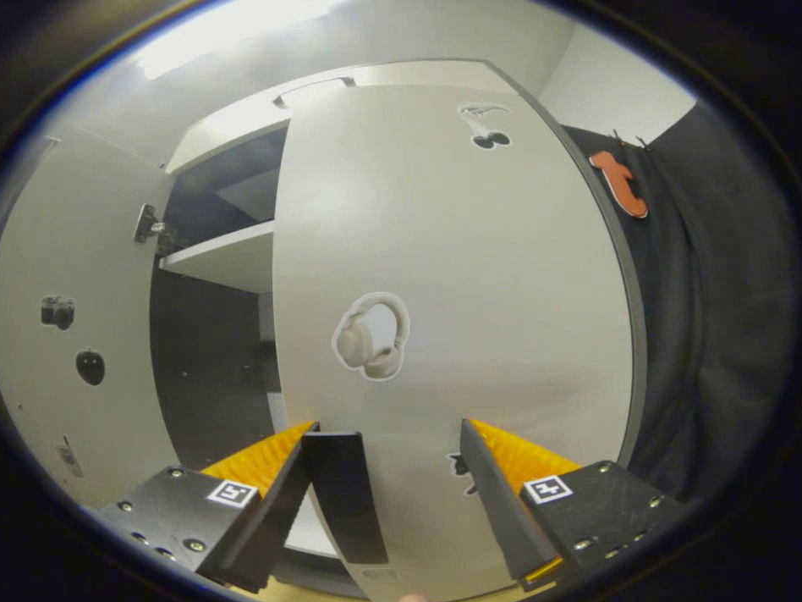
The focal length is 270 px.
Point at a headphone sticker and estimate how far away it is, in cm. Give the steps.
Position in the image: (375, 362)
Opposite edges: (342, 316), (404, 350)
Apparent size = √((404 - 342)² + (350 - 316)²) = 71 px
True size ≈ 4.2 cm
Distance = focal length × true size / apparent size = 270 × 4.2 / 71 = 16.0 cm
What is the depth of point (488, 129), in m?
0.172
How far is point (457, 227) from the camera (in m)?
0.159
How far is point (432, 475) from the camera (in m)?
0.137
